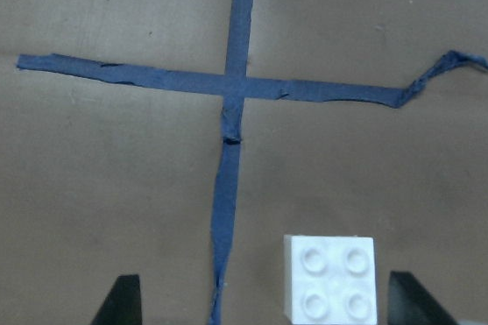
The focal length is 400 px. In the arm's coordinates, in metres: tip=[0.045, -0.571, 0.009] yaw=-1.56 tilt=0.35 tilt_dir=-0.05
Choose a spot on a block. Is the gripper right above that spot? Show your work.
Block: pixel (330, 286)
Spot straight below the gripper: (260, 282)
Error right in the image ~ 0.026 m
Error up in the image ~ 0.000 m
Image right, in the arm's axes = (cos(yaw), sin(yaw)) = (cos(-1.56), sin(-1.56)) = (0.011, -1.000)
Image up, in the arm's axes = (-sin(yaw), cos(yaw)) = (1.000, 0.011)
Move = error right * image right + error up * image up = 0.026 * (0.011, -1.000) + 0.000 * (1.000, 0.011) = (0.000, -0.026) m
Goal = tip + move = (0.045, -0.571) + (0.000, -0.026) = (0.045, -0.597) m
Distance to move = sqrt(0.000**2 + (-0.026)**2) = 0.026 m
Lined up (within 0.02 m)? 0.026 >= 0.02, so no
